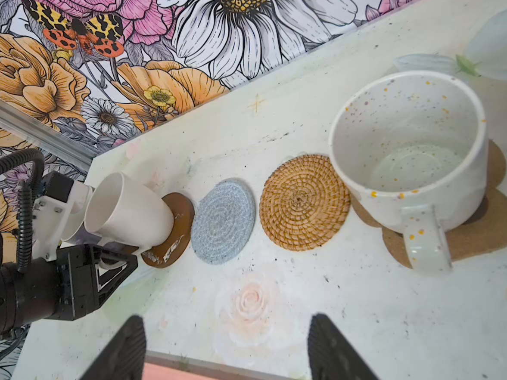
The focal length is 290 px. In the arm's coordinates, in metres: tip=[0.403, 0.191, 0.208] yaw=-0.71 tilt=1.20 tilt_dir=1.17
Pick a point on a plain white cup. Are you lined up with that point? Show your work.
Plain white cup: pixel (129, 214)
Where the gripper would land if it went straight down: (382, 361)
Offset right in the picture: about -0.229 m
Offset up in the picture: about 0.153 m
Picture right, in the arm's axes = (cos(yaw), sin(yaw)) = (cos(-0.71), sin(-0.71)) = (0.758, -0.652)
Picture up, in the arm's axes = (-sin(yaw), cos(yaw)) = (0.652, 0.758)
Move = offset right * picture right + offset up * picture up = -0.229 * (0.758, -0.652) + 0.153 * (0.652, 0.758) = (-0.074, 0.265) m
New position = tip + move = (0.403, 0.191) + (-0.074, 0.265) = (0.329, 0.456) m
Length of the move = sqrt((-0.074)^2 + 0.265^2) = 0.275 m
Lined up (within 0.02 m)? 0.275 >= 0.02, so no
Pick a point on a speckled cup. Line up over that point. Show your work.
Speckled cup: pixel (411, 151)
Where the gripper would land if it went straight down: (382, 361)
Offset right in the picture: about 0.074 m
Offset up in the picture: about 0.145 m
Picture right, in the arm's axes = (cos(yaw), sin(yaw)) = (cos(-0.71), sin(-0.71)) = (0.758, -0.652)
Picture up, in the arm's axes = (-sin(yaw), cos(yaw)) = (0.652, 0.758)
Move = offset right * picture right + offset up * picture up = 0.074 * (0.758, -0.652) + 0.145 * (0.652, 0.758) = (0.151, 0.062) m
New position = tip + move = (0.403, 0.191) + (0.151, 0.062) = (0.554, 0.253) m
Length of the move = sqrt(0.151^2 + 0.062^2) = 0.163 m
Lined up to begin with (within 0.02 m)? 0.163 >= 0.02, so no
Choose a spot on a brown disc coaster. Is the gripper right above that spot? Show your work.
Brown disc coaster: pixel (176, 234)
Where the gripper would land if it went straight down: (382, 361)
Offset right in the picture: about -0.229 m
Offset up in the picture: about 0.154 m
Picture right, in the arm's axes = (cos(yaw), sin(yaw)) = (cos(-0.71), sin(-0.71)) = (0.758, -0.652)
Picture up, in the arm's axes = (-sin(yaw), cos(yaw)) = (0.652, 0.758)
Move = offset right * picture right + offset up * picture up = -0.229 * (0.758, -0.652) + 0.154 * (0.652, 0.758) = (-0.073, 0.266) m
New position = tip + move = (0.403, 0.191) + (-0.073, 0.266) = (0.330, 0.457) m
Length of the move = sqrt((-0.073)^2 + 0.266^2) = 0.276 m
Lined up (within 0.02 m)? 0.276 >= 0.02, so no
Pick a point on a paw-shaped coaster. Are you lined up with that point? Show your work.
Paw-shaped coaster: pixel (492, 227)
Where the gripper would land if it went straight down: (382, 361)
Offset right in the picture: about 0.101 m
Offset up in the picture: about 0.075 m
Picture right, in the arm's axes = (cos(yaw), sin(yaw)) = (cos(-0.71), sin(-0.71)) = (0.758, -0.652)
Picture up, in the arm's axes = (-sin(yaw), cos(yaw)) = (0.652, 0.758)
Move = offset right * picture right + offset up * picture up = 0.101 * (0.758, -0.652) + 0.075 * (0.652, 0.758) = (0.125, -0.009) m
New position = tip + move = (0.403, 0.191) + (0.125, -0.009) = (0.528, 0.182) m
Length of the move = sqrt(0.125^2 + (-0.009)^2) = 0.125 m
Lined up (within 0.02 m)? 0.125 >= 0.02, so no
